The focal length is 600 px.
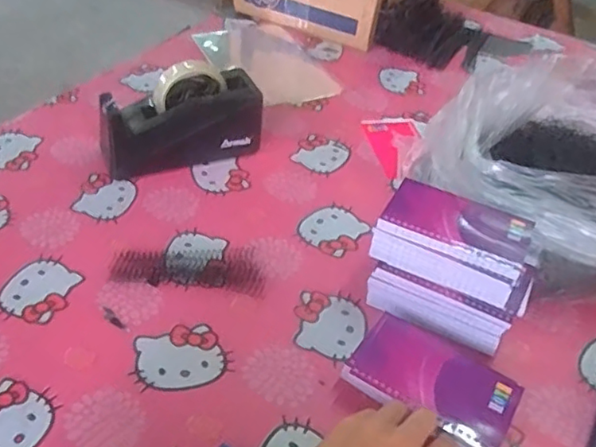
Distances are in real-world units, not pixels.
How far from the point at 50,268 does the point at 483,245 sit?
0.44m

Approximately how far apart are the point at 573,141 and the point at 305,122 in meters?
0.35

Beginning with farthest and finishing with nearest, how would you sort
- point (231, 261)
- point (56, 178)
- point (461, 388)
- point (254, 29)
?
point (254, 29) > point (56, 178) > point (231, 261) > point (461, 388)

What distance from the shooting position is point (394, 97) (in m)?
0.99

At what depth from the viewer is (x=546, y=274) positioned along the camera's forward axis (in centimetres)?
64.0

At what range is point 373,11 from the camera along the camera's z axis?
104.6cm

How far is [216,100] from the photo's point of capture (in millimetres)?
770

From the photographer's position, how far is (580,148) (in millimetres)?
715

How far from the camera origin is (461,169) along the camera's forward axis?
66.8 centimetres

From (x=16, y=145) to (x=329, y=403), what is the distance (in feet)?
1.79

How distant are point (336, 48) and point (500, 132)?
19.11 inches

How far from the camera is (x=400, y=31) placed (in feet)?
3.58

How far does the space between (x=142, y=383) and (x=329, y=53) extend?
733 millimetres

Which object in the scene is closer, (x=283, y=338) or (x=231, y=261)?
(x=283, y=338)

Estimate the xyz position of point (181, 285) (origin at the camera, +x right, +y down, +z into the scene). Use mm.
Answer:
(-125, 65, 634)

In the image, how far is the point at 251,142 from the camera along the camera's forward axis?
80.7 centimetres

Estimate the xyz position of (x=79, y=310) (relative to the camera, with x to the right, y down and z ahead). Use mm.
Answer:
(-222, 88, 595)

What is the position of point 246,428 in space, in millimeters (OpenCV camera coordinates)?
(-45, 176, 519)

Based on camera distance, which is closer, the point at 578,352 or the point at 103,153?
the point at 578,352

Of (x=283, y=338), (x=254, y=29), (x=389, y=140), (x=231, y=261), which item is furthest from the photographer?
(x=254, y=29)

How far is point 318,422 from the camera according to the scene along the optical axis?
0.54 meters

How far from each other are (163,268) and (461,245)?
0.30 m

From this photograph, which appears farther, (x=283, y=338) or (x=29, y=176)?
(x=29, y=176)
